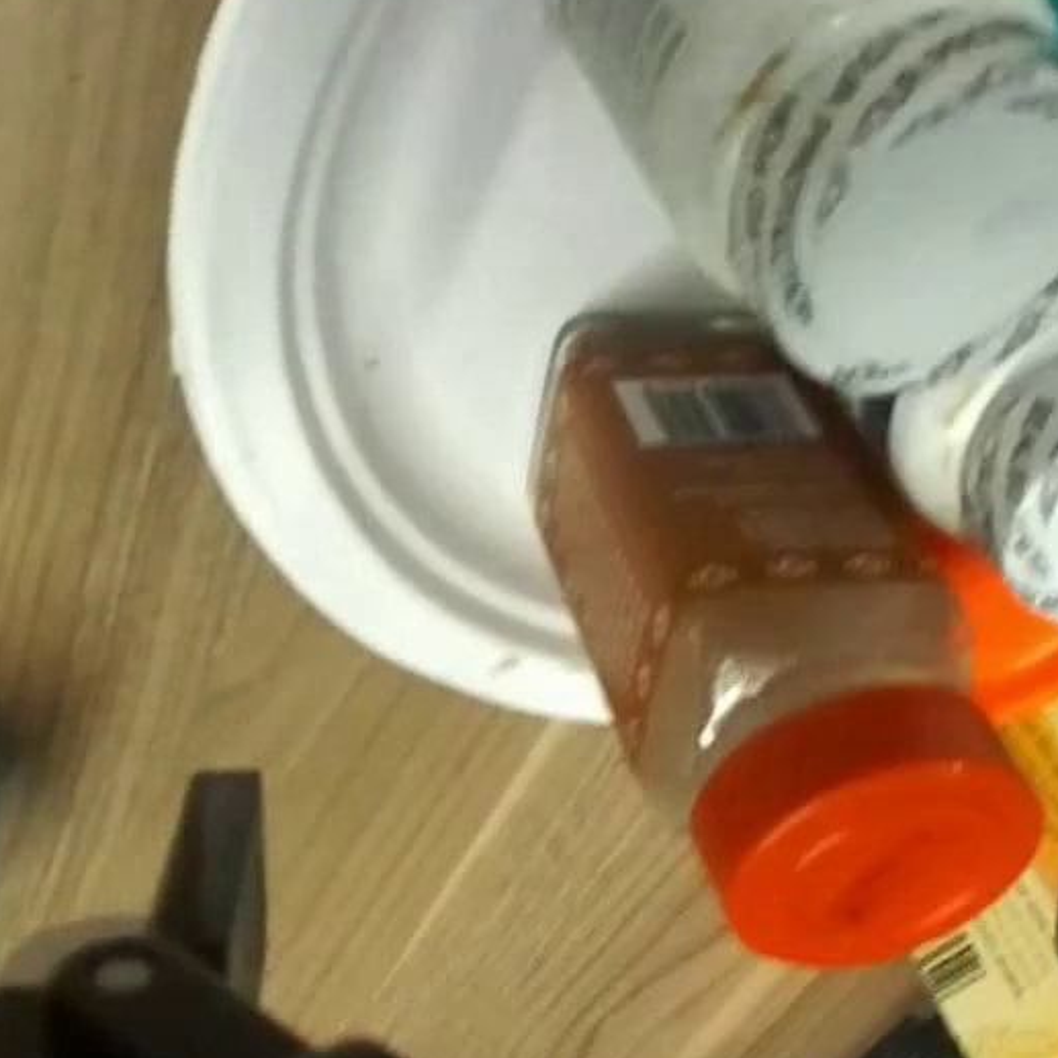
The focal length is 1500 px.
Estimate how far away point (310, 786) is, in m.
0.332
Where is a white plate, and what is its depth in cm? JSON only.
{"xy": [412, 207], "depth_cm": 23.5}
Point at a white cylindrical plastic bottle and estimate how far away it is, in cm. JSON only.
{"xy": [885, 152], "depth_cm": 15.5}
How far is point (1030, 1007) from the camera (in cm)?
31.5
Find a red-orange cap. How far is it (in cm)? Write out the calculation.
Pixel: (866, 821)
Endpoints: (723, 900), (1004, 753)
Apparent size = √((1004 - 723)² + (900 - 753)²) = 317 px
Physical size ≈ 4.0 cm
Distance = focal length × physical size / apparent size = 1500 × 4.0 / 317 = 18.9 cm
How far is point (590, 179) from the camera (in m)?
0.238
